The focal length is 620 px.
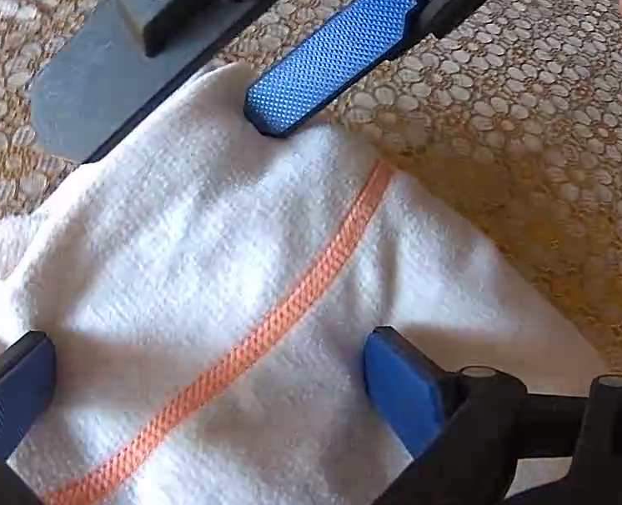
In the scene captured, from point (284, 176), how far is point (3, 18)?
0.732 feet

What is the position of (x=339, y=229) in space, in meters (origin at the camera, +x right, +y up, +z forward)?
(0.008, 0.006, 0.167)

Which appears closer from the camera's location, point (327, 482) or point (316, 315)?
point (327, 482)

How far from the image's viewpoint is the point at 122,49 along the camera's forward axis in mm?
97

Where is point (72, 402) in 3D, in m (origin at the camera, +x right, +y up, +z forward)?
(-0.053, -0.035, 0.133)

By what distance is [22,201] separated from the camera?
0.226 meters

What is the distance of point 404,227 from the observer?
174mm

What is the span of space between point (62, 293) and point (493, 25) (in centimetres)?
32.8

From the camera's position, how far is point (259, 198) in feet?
0.539

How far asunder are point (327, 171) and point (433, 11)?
53mm

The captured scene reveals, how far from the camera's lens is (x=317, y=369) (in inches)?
5.97

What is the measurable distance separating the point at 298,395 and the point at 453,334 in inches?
1.80

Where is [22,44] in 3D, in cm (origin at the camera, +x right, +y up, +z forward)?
(-14.5, 10.5, 28.0)

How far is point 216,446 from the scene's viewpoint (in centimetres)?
13.5

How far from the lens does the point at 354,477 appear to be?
0.455ft

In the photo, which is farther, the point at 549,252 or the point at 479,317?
the point at 549,252

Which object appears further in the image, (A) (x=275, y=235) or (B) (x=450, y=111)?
(B) (x=450, y=111)

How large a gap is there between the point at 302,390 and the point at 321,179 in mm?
58

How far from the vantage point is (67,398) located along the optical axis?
0.133 meters

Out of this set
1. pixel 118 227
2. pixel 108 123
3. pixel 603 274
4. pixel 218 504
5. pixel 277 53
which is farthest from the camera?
pixel 277 53

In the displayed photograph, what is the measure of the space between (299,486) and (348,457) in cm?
1.4

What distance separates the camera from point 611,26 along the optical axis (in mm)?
411

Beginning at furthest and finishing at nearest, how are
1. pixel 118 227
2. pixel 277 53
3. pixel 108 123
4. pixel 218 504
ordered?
pixel 277 53 > pixel 118 227 > pixel 218 504 > pixel 108 123
